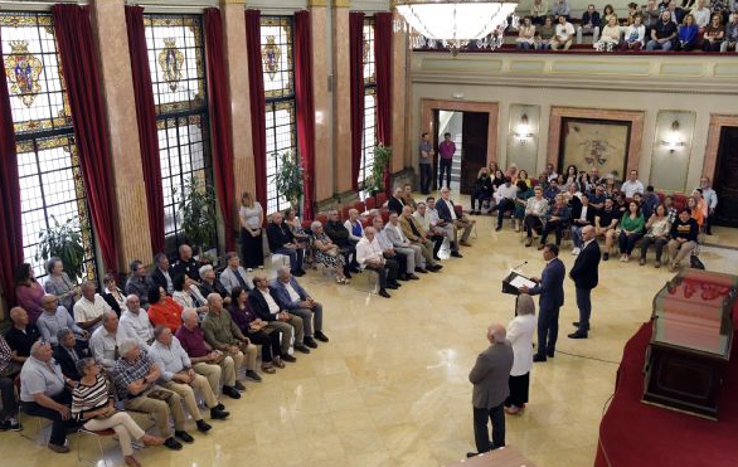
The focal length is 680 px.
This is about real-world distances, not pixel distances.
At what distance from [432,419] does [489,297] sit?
142 inches

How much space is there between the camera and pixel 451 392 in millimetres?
7788

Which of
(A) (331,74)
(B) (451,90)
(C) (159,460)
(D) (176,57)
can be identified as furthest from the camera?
(B) (451,90)

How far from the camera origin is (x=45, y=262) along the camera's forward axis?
8.23 meters

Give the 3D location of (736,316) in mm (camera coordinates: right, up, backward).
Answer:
(4212, -953, -7832)

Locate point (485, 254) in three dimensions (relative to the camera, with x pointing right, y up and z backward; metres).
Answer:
(2.15, -0.39, -12.56)

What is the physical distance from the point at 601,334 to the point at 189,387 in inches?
217

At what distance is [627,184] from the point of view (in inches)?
547

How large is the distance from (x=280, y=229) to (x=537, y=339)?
15.3 ft

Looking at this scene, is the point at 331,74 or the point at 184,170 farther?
the point at 331,74

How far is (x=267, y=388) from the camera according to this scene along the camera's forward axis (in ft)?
26.0

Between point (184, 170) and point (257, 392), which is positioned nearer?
point (257, 392)

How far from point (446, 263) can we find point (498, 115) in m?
5.28

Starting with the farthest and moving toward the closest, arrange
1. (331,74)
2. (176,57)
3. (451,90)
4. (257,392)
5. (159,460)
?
(451,90), (331,74), (176,57), (257,392), (159,460)

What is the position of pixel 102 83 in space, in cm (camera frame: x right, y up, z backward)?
(-347, 195, -886)

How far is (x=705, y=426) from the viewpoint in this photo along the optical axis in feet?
20.0

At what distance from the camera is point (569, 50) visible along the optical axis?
570 inches

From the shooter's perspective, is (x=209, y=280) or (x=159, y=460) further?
(x=209, y=280)

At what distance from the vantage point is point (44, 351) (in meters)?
6.54

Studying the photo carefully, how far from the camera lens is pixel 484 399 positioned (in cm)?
622

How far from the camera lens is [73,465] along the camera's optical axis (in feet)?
21.3

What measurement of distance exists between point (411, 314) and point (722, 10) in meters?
9.93

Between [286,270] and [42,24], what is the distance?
422cm
